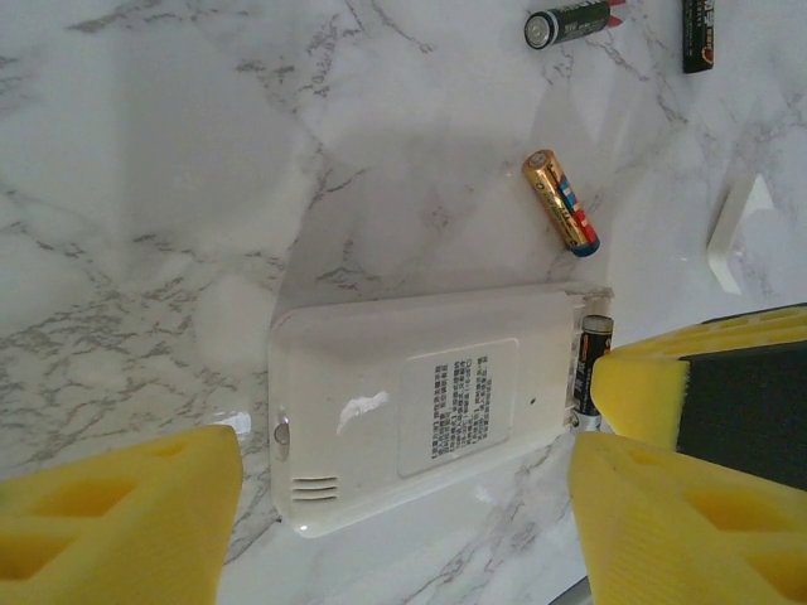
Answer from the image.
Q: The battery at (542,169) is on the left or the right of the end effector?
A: Right.
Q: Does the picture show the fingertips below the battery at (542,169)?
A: Yes.
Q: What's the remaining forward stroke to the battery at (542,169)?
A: About 8.5 cm.
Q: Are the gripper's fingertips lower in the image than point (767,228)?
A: Yes.
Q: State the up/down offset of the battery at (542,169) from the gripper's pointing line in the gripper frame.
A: Up 3.3 cm.
